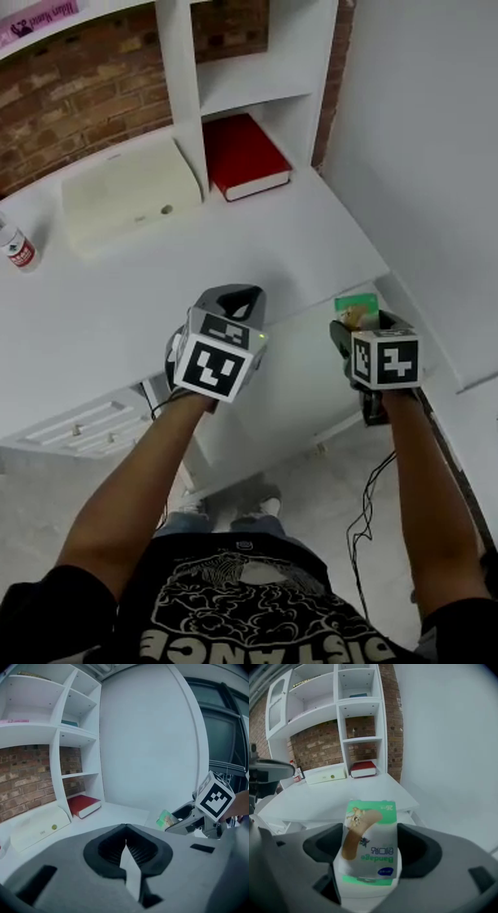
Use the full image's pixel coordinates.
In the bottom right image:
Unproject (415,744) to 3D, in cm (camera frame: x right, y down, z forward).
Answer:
(37.9, -39.3, 56.1)

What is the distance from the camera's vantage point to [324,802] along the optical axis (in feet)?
0.923

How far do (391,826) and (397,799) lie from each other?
21.1 centimetres

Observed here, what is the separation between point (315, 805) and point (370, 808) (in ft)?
1.016

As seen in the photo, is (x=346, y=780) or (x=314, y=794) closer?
(x=314, y=794)

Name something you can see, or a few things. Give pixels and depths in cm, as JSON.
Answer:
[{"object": "small bandage box", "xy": [368, 847], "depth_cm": 7.0}]

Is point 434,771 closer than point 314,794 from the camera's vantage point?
No

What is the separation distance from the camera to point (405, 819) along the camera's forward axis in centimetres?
26.6

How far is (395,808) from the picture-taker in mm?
95

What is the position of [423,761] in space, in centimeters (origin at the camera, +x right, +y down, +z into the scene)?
(40.8, -21.9, 51.5)

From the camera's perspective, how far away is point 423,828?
61 mm

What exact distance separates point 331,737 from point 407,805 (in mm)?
851

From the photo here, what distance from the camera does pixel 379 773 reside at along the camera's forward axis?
544 mm

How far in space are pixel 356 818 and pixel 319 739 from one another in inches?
35.24

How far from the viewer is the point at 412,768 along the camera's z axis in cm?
68.6

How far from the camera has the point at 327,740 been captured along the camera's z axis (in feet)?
1.930

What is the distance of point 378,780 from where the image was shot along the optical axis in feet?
1.442

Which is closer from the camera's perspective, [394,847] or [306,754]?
[394,847]
